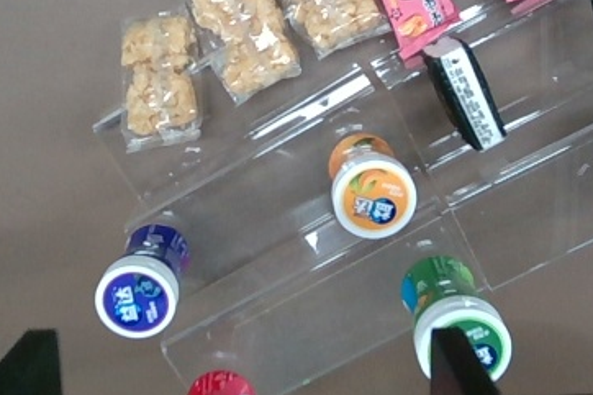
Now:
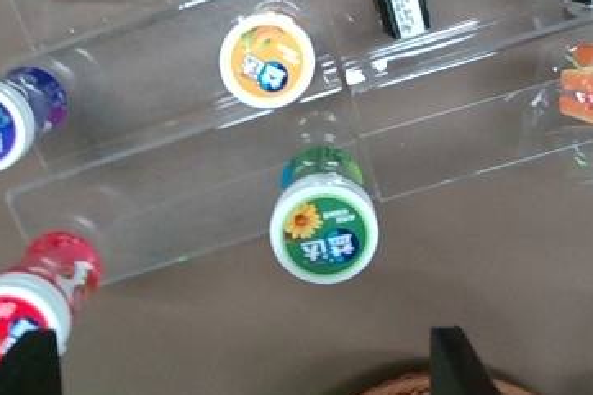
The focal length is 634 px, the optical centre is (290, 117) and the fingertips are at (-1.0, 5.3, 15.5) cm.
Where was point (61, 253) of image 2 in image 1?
[224, 394]
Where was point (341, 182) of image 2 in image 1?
[470, 303]
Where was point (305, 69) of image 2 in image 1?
[409, 200]
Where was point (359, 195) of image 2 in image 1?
[488, 312]
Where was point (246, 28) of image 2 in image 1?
[352, 175]
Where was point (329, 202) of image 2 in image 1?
[465, 324]
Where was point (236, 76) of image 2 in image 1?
[351, 216]
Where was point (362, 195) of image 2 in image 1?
[490, 311]
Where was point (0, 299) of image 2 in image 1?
out of view
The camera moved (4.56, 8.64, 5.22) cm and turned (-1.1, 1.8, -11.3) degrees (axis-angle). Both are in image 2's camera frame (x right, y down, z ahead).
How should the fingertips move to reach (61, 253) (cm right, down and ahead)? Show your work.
Match in image 1: (224, 394)
Lens distortion: small
With the camera's turn undone = (224, 394) rotated by (1.1, -1.8, 11.3) degrees = (153, 361)
Shift in y = 361 − 253 = 108 px
Pixels from centre = 361 − 117 = 244 px
Depth = (focal length × move down − pixels from centre × move ahead) / shift = (634 × 8.64 − 244 × 5.22) / 108 = (5477.76 − 1273.68) / 108 = 4204.08 / 108 = 38.9 cm
Right of the camera = (x − centre x) × depth / focal length = (61 − 290) × 38.9 / 634 = -14.1 cm
Down from the camera = (y − centre y) × depth / focal length = (253 − 117) × 38.9 / 634 = 8.3 cm
Offset = (right, down, depth) − fingertips = (-14.1, 8.3, 38.9) − (-1.0, 5.3, 15.5) = (-13.1, 3.0, 23.4) cm
Would closing now pinch that exact spot? no
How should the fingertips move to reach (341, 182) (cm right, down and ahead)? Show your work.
Match in image 1: (470, 303)
Lens distortion: small
With the camera's turn undone = (470, 303) rotated by (1.1, -1.8, 11.3) degrees = (410, 318)
Shift in y = 318 − 182 = 136 px
Pixels from centre = 318 − 117 = 201 px
Depth = (focal length × move down − pixels from centre × move ahead) / shift = (634 × 8.64 − 201 × 5.22) / 136 = (5477.76 − 1049.22) / 136 = 4428.54 / 136 = 32.6 cm
Right of the camera = (x − centre x) × depth / focal length = (341 − 290) × 32.6 / 634 = 2.6 cm
Down from the camera = (y − centre y) × depth / focal length = (182 − 117) × 32.6 / 634 = 3.3 cm
Offset = (right, down, depth) − fingertips = (2.6, 3.3, 32.6) − (-1.0, 5.3, 15.5) = (3.6, -2.0, 17.1) cm
Would closing now pinch that exact spot? no
